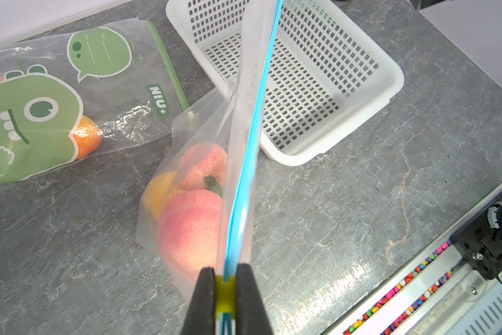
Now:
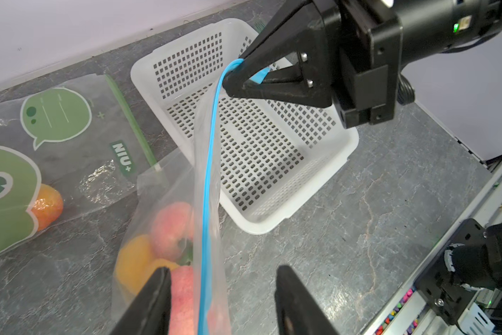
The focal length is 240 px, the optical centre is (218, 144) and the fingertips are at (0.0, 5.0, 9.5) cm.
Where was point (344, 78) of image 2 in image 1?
out of view
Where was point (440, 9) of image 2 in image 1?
out of view
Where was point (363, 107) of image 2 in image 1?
out of view
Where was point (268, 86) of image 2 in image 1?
out of view
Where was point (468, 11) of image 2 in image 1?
out of view
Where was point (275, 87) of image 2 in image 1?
out of view
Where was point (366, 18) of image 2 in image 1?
out of view
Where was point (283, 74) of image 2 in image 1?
out of view
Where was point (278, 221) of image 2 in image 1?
[312, 155]
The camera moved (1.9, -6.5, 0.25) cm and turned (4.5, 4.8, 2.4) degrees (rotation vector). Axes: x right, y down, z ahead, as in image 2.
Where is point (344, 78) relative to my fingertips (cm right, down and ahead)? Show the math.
Same point in image 1: out of view, so can't triangulate
Depth by eye: about 14.6 cm
Right of the camera: about 7.7 cm
Down from the camera: about -3.8 cm
Offset = (right, down, depth) - fingertips = (7.7, -3.8, 14.6) - (0.0, 5.0, 9.5) = (7.7, -8.8, 5.1) cm
If I closed now, would that point be between the fingertips? no
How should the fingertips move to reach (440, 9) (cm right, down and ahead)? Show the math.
Same point in image 1: out of view, so can't triangulate
Depth by eye: about 12.2 cm
Right of the camera: about 11.3 cm
Down from the camera: about -6.5 cm
Offset = (right, down, depth) - fingertips = (11.3, -6.5, 12.2) - (0.0, 5.0, 9.5) = (11.3, -11.5, 2.7) cm
If I closed now, would that point be between the fingertips? no
